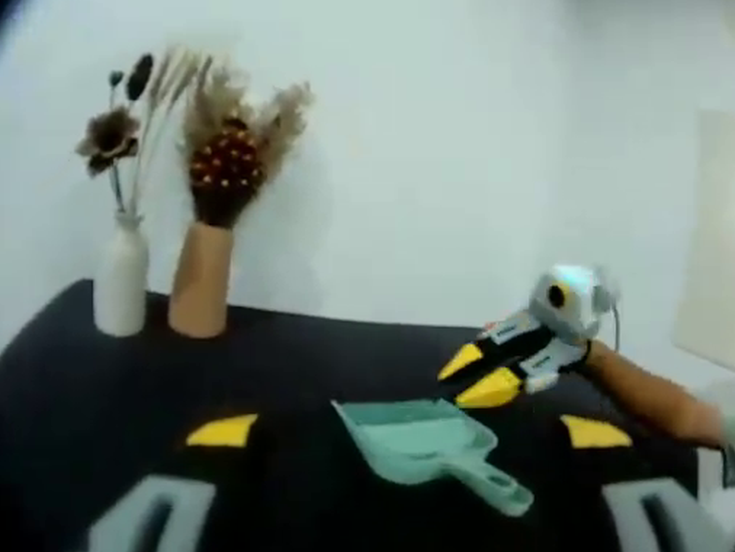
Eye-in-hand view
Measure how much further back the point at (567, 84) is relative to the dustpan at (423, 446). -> The point at (567, 84) is farther by 57.6 centimeters.
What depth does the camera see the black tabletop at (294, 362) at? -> Somewhere near 37.7 centimeters.
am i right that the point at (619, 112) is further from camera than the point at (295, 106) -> Yep
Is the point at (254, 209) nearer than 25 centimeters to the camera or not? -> Nope
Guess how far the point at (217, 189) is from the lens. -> I'd say 30.4 centimeters.
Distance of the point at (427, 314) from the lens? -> 73.8 centimeters from the camera.
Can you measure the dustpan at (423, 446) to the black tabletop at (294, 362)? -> 20.5 centimeters or so.
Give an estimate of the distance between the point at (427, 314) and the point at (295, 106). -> Estimated: 55.1 centimeters.
